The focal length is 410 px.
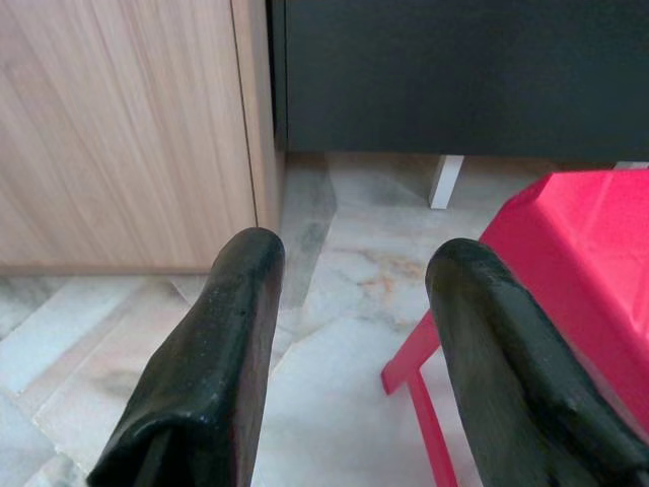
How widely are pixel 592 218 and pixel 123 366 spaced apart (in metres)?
0.69

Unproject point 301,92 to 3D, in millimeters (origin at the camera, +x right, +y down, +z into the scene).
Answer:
(-42, -237, 651)

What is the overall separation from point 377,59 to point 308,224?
410mm

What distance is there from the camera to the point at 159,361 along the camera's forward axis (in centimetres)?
6.1

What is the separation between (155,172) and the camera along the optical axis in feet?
1.82

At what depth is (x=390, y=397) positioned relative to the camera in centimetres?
67.0

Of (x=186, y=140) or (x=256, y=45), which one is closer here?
(x=256, y=45)

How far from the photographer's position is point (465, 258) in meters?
0.09

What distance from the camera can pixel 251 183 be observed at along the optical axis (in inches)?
22.65

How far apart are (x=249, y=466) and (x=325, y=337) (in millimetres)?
678

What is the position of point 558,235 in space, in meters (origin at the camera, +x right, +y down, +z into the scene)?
(0.170, -0.005, 0.303)

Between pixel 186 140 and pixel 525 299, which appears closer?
pixel 525 299

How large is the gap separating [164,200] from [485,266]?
0.58m

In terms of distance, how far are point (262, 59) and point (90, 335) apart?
551mm

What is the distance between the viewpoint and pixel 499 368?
67 millimetres

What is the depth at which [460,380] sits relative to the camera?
0.287 feet

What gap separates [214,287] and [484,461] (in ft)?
0.19

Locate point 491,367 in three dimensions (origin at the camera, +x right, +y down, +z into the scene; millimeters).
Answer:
(28, 21, 70)

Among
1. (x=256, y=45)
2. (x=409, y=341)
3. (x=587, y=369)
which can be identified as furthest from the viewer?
(x=409, y=341)

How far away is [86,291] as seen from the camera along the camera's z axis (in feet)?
2.55

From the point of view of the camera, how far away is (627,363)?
0.24 metres

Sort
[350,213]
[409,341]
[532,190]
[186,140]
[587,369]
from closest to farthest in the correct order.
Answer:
[587,369] < [532,190] < [186,140] < [409,341] < [350,213]

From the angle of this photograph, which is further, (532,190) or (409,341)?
(409,341)
